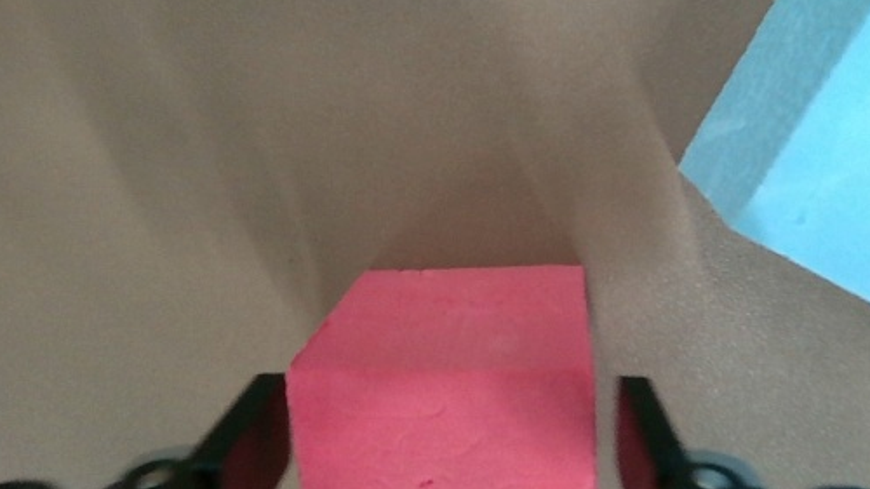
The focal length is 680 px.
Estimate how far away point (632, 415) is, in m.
0.136
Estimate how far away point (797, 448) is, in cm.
18.8
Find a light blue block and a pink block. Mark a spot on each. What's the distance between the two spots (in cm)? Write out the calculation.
Light blue block: pixel (869, 143), depth ≈ 11.2 cm
Pink block: pixel (441, 392), depth ≈ 12.9 cm
Offset across the image ≈ 8.7 cm
Depth offset = 12.9 - 11.2 = 1.7 cm
Total distance = √(offset across the image² + depth offset²) = √(8.7² + 1.7²) = 8.9 cm
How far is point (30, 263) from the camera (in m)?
0.203
